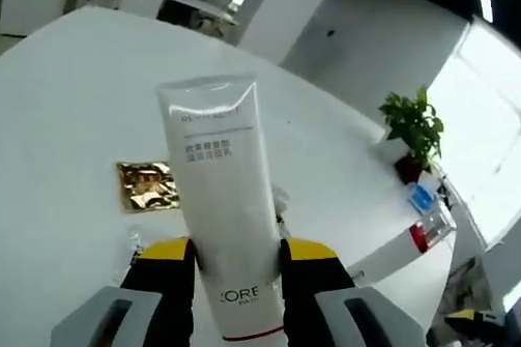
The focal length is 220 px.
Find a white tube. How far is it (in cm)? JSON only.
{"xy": [210, 113], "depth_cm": 9.1}
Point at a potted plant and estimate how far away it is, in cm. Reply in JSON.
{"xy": [412, 119], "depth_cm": 68.1}
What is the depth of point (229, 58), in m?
0.726
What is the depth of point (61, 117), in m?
0.218
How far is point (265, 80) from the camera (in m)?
0.721
